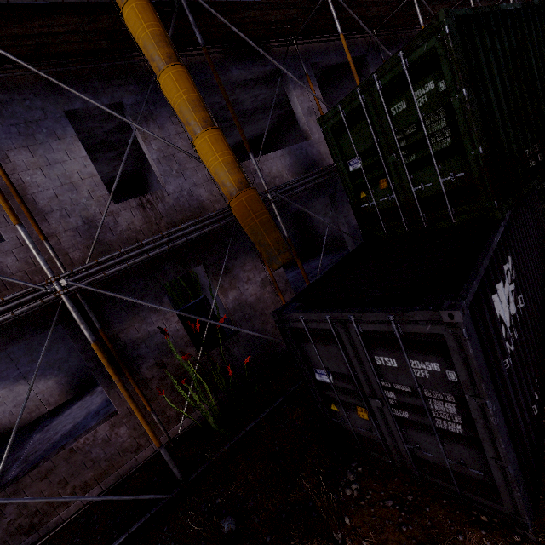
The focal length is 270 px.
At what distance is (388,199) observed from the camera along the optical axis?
4.94 meters

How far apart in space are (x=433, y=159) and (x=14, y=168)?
7.29 meters

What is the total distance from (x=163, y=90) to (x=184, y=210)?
2952mm

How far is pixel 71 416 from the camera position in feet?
31.7

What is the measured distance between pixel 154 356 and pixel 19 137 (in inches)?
198

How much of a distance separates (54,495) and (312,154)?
10198 millimetres

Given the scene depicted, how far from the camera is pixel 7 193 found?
5059 mm

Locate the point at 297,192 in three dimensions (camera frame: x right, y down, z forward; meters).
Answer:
(0.73, -2.32, 7.94)

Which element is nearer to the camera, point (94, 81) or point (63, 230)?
point (63, 230)

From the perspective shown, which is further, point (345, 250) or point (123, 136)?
point (345, 250)

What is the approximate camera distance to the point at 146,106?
629 centimetres

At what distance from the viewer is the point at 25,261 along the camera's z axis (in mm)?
5137

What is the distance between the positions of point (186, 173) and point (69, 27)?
303cm

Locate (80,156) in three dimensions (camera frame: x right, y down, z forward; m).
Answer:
(-3.97, -2.40, 5.63)

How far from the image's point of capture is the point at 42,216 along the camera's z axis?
208 inches

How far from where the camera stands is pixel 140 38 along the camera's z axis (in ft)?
12.4

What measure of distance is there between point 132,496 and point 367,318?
15.2ft

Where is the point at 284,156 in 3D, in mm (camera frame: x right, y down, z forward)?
(366, -3442, 8070)

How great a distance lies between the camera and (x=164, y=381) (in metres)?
6.23

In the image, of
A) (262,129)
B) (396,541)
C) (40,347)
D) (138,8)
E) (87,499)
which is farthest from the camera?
(262,129)

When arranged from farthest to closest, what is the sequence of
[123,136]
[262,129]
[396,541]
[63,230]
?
[262,129] → [123,136] → [63,230] → [396,541]

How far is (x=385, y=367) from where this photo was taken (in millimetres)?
3053
